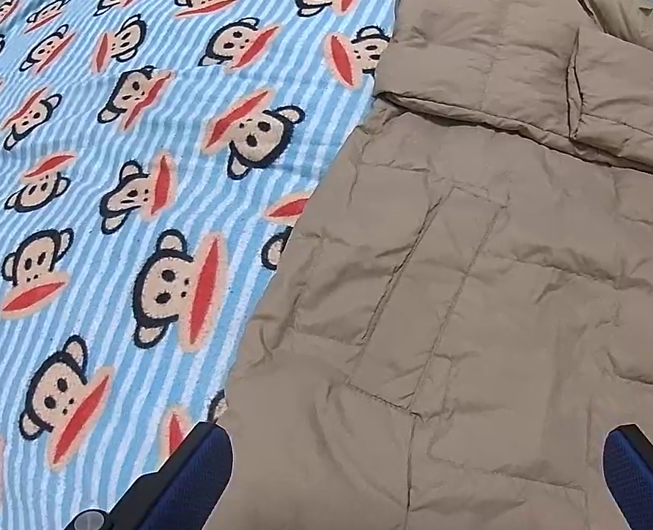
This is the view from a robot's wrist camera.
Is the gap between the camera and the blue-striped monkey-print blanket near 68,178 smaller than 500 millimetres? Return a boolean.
True
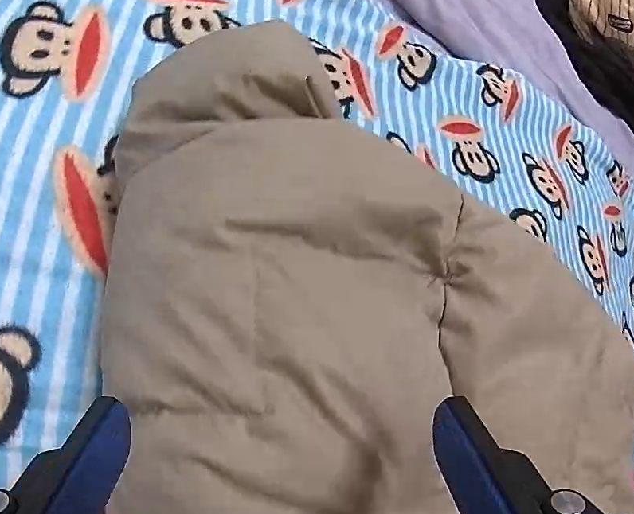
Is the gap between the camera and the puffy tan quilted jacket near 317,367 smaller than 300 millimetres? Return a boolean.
True
